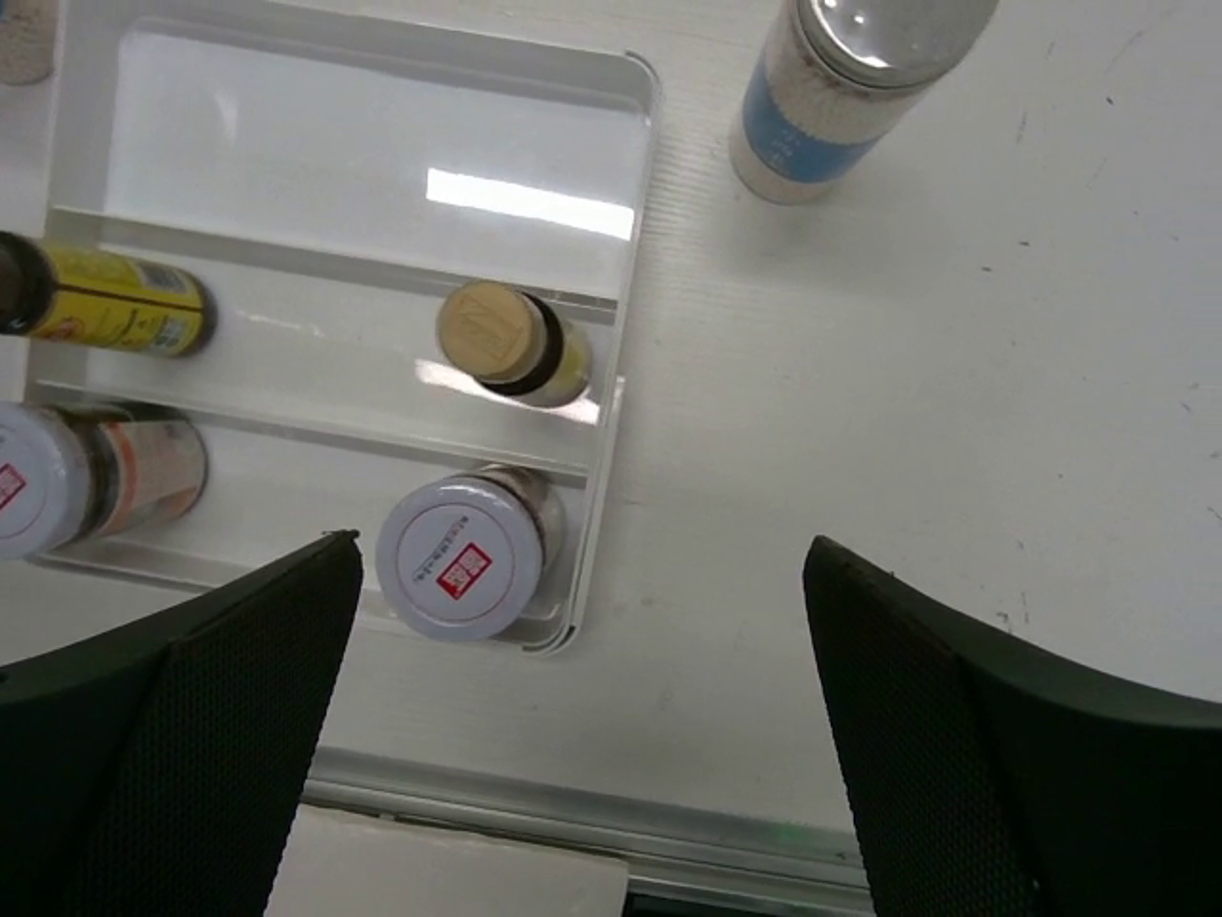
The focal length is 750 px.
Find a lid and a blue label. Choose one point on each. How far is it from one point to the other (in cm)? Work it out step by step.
Lid: at (461, 549), depth ≈ 27.7 cm
Blue label: at (808, 161), depth ≈ 29.8 cm
Offset across the image ≈ 20.3 cm
Depth offset = 29.8 - 27.7 = 2.1 cm
Distance = √(offset across the image² + depth offset²) = √(20.3² + 2.1²) = 20.4 cm
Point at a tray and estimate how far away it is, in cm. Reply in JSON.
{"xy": [337, 167], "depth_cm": 36.1}
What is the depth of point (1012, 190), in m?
0.360
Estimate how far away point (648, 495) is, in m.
0.378
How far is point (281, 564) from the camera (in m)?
0.126
